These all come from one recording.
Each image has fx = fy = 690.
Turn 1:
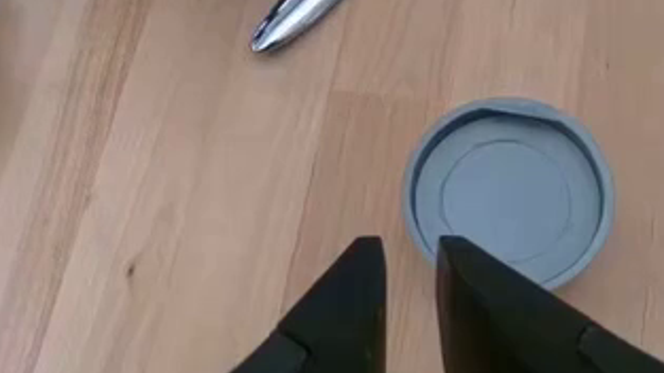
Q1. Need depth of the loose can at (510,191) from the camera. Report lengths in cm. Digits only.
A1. 21.9

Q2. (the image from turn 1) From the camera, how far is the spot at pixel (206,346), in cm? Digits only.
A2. 25.9

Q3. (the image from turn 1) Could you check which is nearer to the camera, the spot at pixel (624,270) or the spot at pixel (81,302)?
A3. spot at pixel (624,270)

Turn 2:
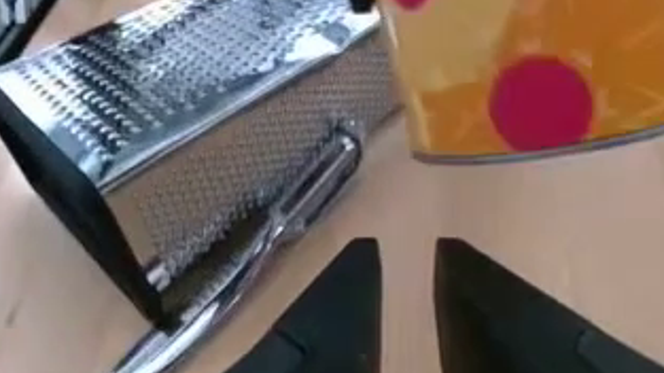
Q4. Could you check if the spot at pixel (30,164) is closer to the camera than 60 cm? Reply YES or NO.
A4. YES.

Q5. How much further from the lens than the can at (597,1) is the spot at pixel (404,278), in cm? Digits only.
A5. 19.9

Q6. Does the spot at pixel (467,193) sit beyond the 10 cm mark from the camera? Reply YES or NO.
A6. YES.

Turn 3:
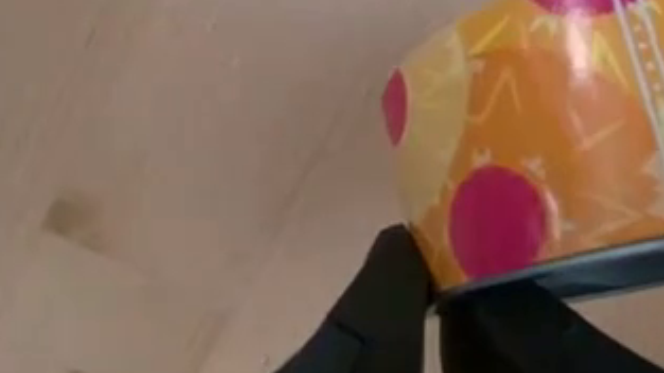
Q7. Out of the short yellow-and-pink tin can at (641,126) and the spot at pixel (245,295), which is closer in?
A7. short yellow-and-pink tin can at (641,126)

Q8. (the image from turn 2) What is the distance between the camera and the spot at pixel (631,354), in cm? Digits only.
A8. 6.8

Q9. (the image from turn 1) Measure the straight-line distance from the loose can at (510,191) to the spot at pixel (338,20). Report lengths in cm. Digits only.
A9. 11.1

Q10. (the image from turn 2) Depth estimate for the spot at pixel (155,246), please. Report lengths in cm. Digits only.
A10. 27.5

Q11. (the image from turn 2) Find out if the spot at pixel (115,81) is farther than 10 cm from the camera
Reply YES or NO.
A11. YES.

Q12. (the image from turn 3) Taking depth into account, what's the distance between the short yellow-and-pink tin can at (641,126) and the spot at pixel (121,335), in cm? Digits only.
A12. 12.9

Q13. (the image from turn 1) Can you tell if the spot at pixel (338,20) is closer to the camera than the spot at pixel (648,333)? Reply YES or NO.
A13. NO.

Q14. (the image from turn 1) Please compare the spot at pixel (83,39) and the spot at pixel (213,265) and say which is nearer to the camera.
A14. spot at pixel (213,265)

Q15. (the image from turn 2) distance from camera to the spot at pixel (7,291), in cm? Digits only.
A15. 32.2

